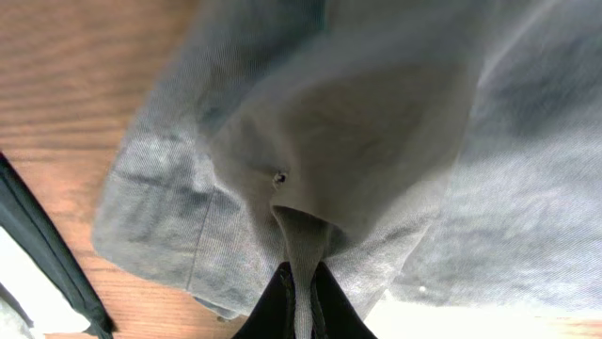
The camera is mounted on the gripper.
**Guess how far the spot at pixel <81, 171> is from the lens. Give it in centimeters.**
17.1 cm

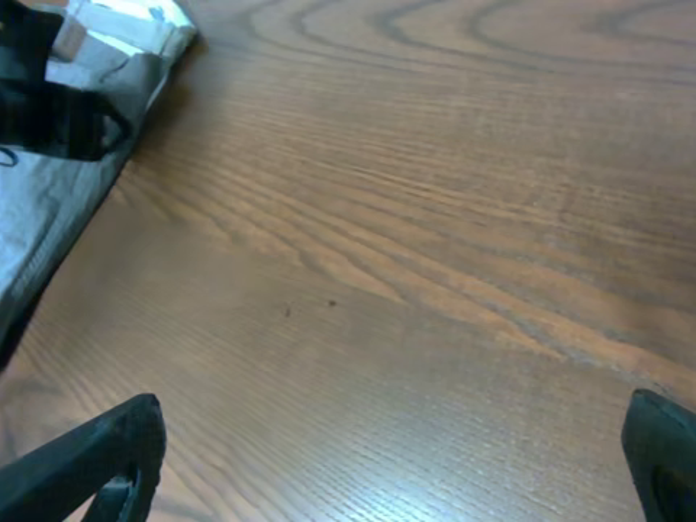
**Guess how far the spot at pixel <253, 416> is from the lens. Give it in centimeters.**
34.2 cm

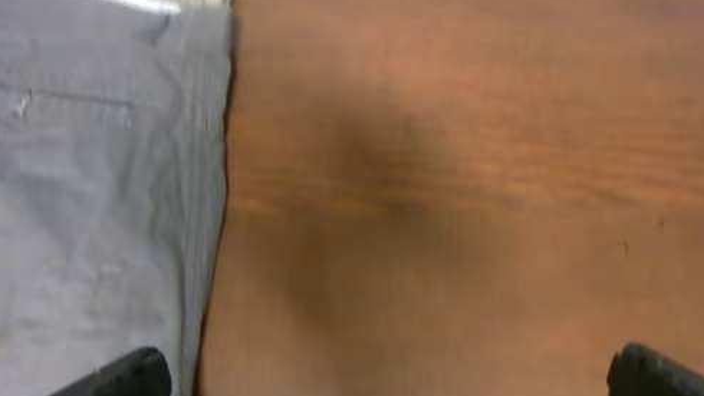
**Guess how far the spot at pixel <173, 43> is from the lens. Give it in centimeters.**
37.6 cm

